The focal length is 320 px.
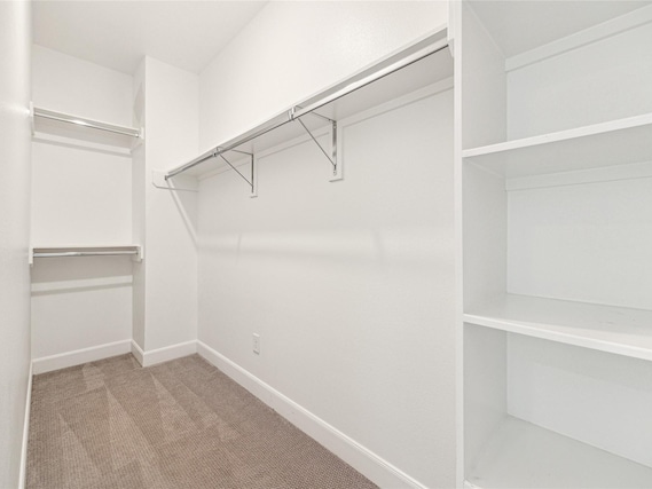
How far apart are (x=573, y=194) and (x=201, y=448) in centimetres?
190

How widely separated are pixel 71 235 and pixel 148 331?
1025mm

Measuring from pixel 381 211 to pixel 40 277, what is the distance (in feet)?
9.06

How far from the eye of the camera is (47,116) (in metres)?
2.24

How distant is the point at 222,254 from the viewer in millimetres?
2526

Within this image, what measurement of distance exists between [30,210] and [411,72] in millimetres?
2765

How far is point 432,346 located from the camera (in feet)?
4.10

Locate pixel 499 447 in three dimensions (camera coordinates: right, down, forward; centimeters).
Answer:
(45, 53, 87)

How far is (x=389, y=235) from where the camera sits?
138 cm

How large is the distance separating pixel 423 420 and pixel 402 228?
760 millimetres

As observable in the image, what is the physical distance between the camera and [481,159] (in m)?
0.80

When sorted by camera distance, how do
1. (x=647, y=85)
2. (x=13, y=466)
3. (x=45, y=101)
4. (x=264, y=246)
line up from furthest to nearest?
(x=45, y=101) → (x=264, y=246) → (x=13, y=466) → (x=647, y=85)

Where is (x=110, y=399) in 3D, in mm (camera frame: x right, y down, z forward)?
(-1426, 1021, 2094)

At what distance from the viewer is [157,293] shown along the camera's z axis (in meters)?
2.66

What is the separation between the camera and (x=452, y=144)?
118 centimetres

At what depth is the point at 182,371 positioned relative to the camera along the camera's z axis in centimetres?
251

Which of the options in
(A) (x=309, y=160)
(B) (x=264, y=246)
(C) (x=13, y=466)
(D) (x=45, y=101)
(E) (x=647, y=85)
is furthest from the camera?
(D) (x=45, y=101)

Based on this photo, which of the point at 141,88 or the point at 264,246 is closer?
the point at 264,246

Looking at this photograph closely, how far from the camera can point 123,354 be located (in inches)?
112

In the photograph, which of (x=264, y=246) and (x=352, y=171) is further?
(x=264, y=246)

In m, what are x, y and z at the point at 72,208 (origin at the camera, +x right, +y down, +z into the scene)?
(-2.11, -0.30, 2.62)

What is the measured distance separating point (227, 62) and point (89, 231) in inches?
71.6

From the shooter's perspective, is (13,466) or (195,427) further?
(195,427)
